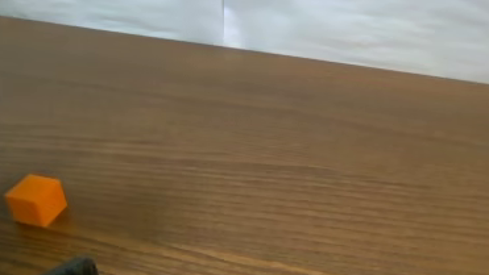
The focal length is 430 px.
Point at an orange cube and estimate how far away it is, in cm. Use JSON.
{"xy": [37, 204], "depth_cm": 31.6}
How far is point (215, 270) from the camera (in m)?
0.304
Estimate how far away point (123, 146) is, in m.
0.421
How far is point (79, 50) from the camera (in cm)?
59.8
